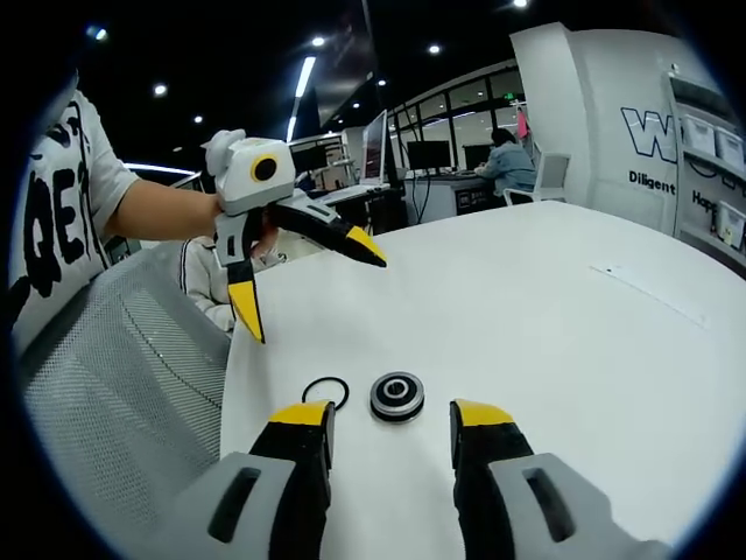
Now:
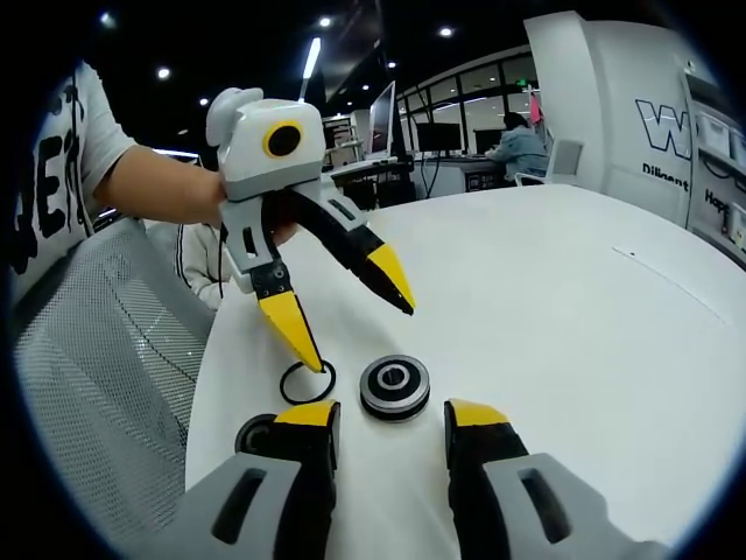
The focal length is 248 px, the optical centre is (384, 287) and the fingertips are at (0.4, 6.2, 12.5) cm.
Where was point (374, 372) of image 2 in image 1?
[381, 385]
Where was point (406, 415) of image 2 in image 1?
[406, 418]
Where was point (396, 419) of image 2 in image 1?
[398, 421]
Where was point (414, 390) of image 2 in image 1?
[412, 398]
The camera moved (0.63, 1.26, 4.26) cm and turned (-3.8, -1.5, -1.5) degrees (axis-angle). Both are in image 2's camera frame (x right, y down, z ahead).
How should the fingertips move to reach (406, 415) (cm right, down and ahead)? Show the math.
Match in image 1: (406, 418)
Lens distortion: too large to triangulate
Depth: about 13.1 cm
Right of the camera: about 1.3 cm
Down from the camera: about 7.5 cm
Offset = (right, down, depth) - fingertips = (1.3, 7.5, 13.1) - (0.4, 6.2, 12.5) = (0.9, 1.3, 0.6) cm
If I closed now, would that point be between the fingertips? maybe
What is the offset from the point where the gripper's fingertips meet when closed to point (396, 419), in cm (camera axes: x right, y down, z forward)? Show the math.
Match in image 1: (398, 421)
Lens distortion: too large to triangulate
Depth: about 13.2 cm
Right of the camera: about 0.7 cm
Down from the camera: about 7.8 cm
Offset = (right, down, depth) - fingertips = (0.7, 7.8, 13.2) - (0.4, 6.2, 12.5) = (0.3, 1.6, 0.7) cm
If I closed now, would that point be between the fingertips? maybe
